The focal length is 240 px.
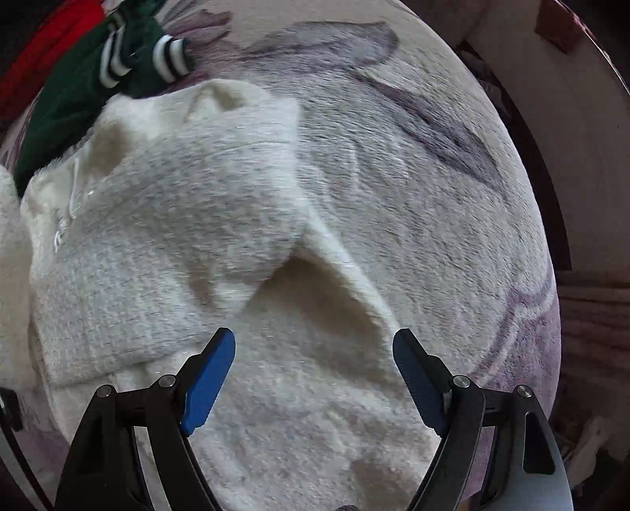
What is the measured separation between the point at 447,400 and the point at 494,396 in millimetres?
18

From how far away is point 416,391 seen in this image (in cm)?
7.6

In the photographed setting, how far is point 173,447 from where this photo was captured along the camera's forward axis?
3.7 centimetres

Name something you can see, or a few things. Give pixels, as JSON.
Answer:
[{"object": "white fuzzy sweater", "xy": [165, 220]}, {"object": "bed", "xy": [414, 165]}]

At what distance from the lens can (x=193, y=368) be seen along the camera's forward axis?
0.234 ft

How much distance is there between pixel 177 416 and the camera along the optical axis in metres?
0.051

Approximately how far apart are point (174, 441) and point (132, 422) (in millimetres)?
30

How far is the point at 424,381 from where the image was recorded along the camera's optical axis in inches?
2.79

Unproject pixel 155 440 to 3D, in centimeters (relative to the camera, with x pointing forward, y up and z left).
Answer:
(3.8, -4.1, 3.8)

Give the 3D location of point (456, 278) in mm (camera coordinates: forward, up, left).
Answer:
(183, -7, -124)

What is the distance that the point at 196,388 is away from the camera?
0.064m

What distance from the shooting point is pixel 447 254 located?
18.4 cm

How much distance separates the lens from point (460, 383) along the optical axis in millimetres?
61

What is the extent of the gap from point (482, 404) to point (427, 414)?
22 mm
